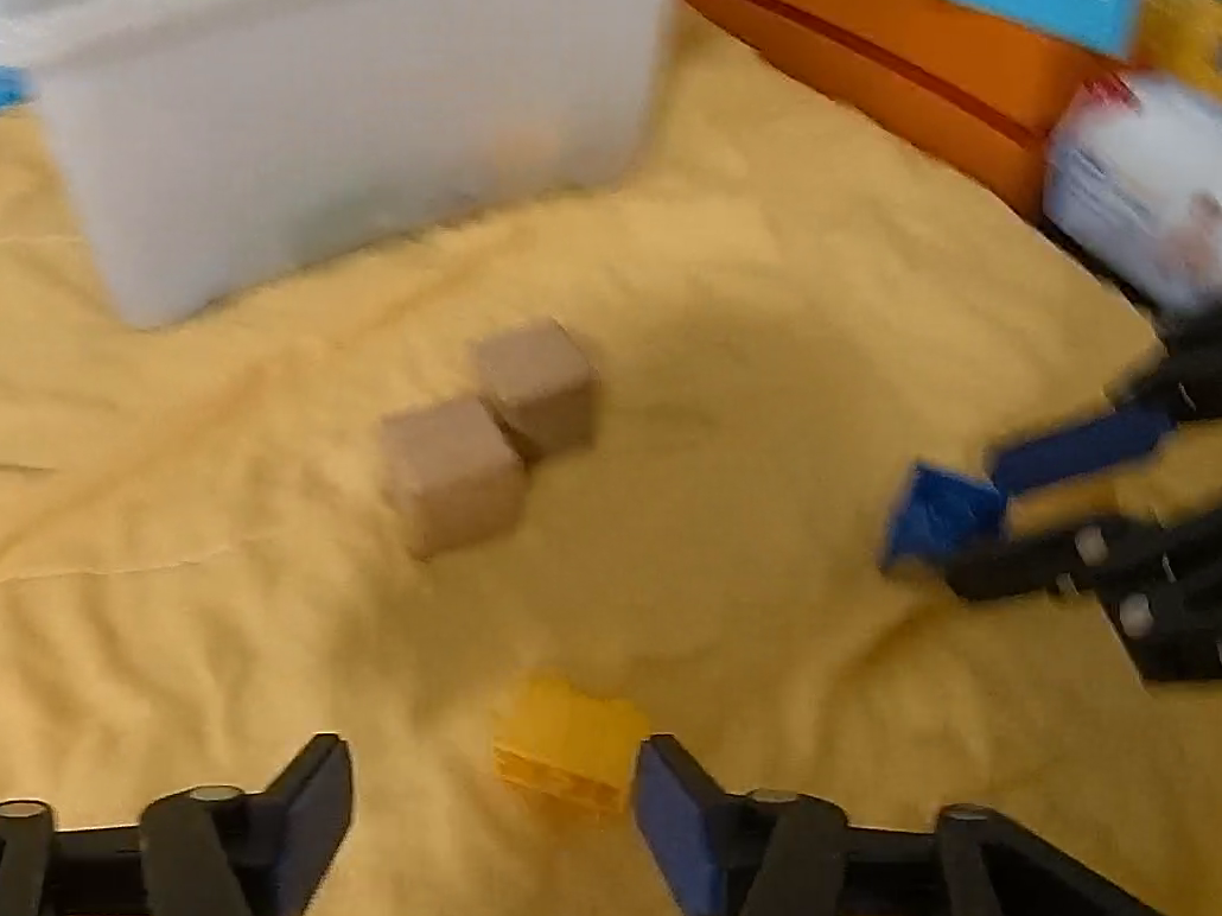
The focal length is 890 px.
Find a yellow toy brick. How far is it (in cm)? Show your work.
Location: (572, 751)
Edges: (543, 797), (585, 688)
Size in the image = sqrt((585 - 543)^2 + (797 - 688)^2) = 117 px
Actual size ≈ 2.6 cm
Depth = focal length * actual size / size in the image = 890 * 2.6 / 117 = 19.8 cm
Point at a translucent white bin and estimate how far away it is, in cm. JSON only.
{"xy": [317, 69], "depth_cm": 25.6}
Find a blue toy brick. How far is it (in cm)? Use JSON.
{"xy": [940, 520], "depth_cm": 21.4}
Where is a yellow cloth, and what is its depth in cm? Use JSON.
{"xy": [20, 544], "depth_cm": 23.4}
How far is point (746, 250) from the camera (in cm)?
31.4
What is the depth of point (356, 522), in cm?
24.3
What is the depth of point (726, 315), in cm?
29.3
